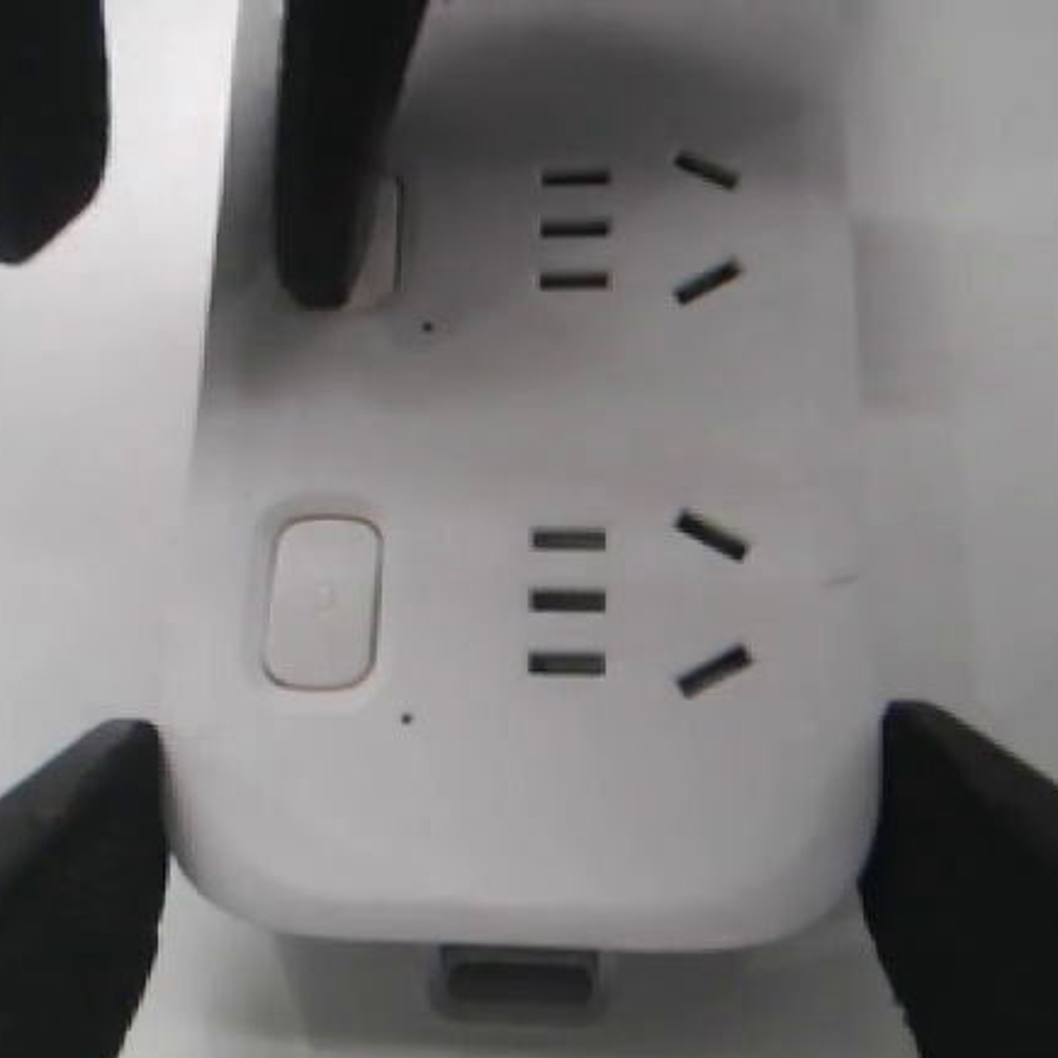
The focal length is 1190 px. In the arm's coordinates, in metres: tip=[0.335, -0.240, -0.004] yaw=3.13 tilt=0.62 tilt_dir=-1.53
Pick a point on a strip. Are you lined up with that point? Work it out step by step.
Strip: pixel (509, 803)
Spot straight below the gripper: (520, 848)
Offset right in the image ≈ -0.001 m
Offset up in the image ≈ 0.004 m
Image right, in the arm's axes = (cos(yaw), sin(yaw)) = (cos(3.13), sin(3.13)) = (-1.000, 0.012)
Image up, in the arm's axes = (-sin(yaw), cos(yaw)) = (-0.012, -1.000)
Move = offset right × image right + offset up × image up = -0.001 × (-1.000, 0.012) + 0.004 × (-0.012, -1.000) = (0.001, -0.004) m
Goal = tip + move = (0.335, -0.240) + (0.001, -0.004) = (0.336, -0.244) m
Distance to move = √(0.001² + (-0.004)²) = 0.004 m
Lined up (within 0.02 m)? 0.004 < 0.02, so yes
